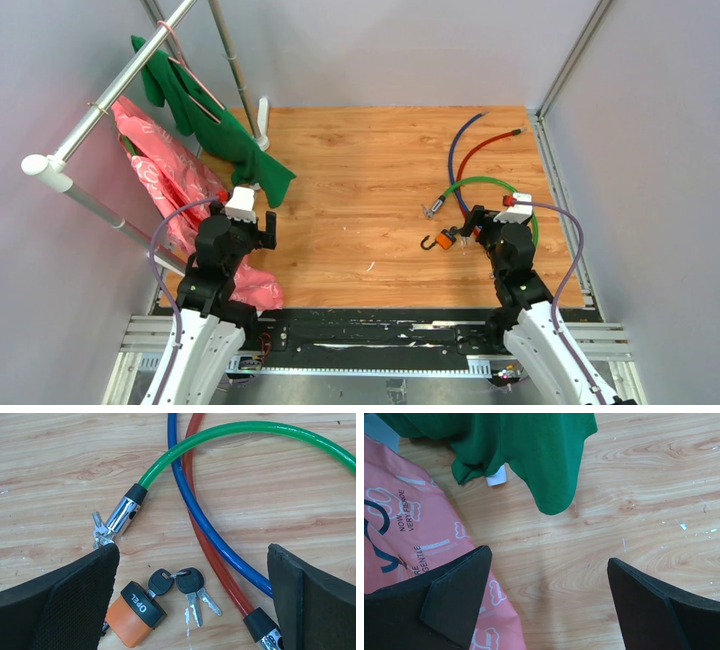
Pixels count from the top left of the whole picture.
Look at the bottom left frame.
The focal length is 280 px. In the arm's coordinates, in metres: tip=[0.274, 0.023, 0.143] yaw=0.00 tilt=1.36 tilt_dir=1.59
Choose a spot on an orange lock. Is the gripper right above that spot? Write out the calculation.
Orange lock: pixel (134, 611)
Where the gripper would land: (212, 599)
Error right in the image ~ -0.068 m
Error up in the image ~ -0.013 m
Image right, in the arm's axes = (cos(yaw), sin(yaw)) = (cos(0.00), sin(0.00)) = (1.000, 0.000)
Image up, in the arm's axes = (-sin(yaw), cos(yaw)) = (0.000, 1.000)
Move = error right * image right + error up * image up = -0.068 * (1.000, 0.000) + (-0.013) * (0.000, 1.000) = (-0.068, -0.013) m
New position = tip + move = (0.274, 0.023) + (-0.068, -0.013) = (0.206, 0.010) m
Distance to move = sqrt((-0.068)**2 + (-0.013)**2) = 0.069 m
Lined up (within 0.02 m)? 0.069 >= 0.02, so no
